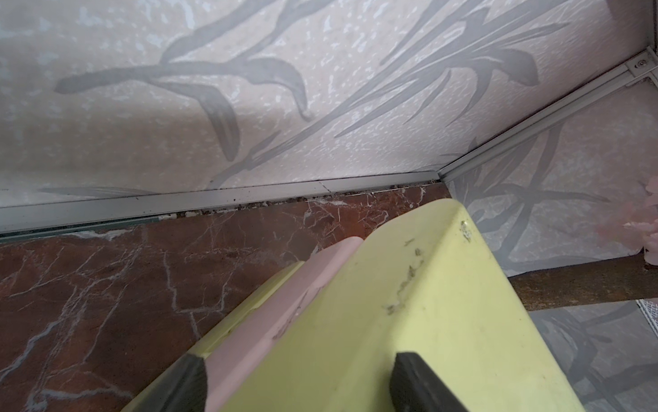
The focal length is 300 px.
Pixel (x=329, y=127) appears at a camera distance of 36 cm.
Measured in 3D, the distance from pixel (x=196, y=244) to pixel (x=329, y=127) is 19 cm.
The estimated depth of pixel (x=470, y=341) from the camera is 14 cm.
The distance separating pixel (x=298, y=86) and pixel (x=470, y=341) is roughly 22 cm.
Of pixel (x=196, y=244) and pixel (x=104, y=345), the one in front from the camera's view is pixel (x=104, y=345).
